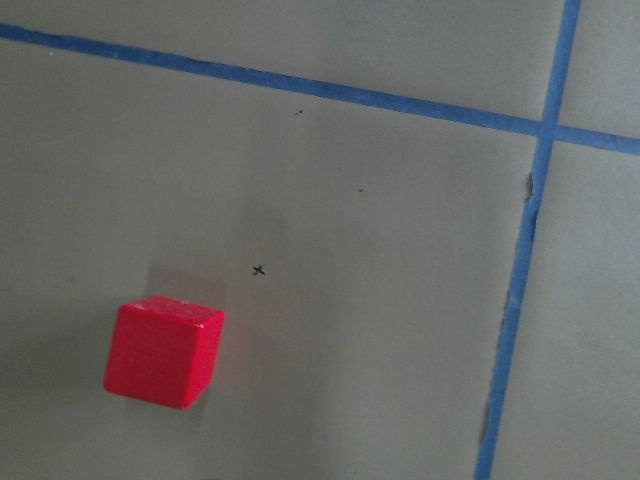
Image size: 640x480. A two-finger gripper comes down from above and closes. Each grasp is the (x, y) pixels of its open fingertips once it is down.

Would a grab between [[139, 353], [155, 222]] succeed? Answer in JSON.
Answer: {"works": false, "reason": "finger_hits_object"}

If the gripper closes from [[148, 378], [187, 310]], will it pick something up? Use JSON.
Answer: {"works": false, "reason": "too_narrow"}

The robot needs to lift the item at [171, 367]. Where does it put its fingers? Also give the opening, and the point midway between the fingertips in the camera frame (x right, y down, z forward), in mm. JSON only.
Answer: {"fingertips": [[165, 410], [173, 277]], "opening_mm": 82, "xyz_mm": [-93, 65, 285]}

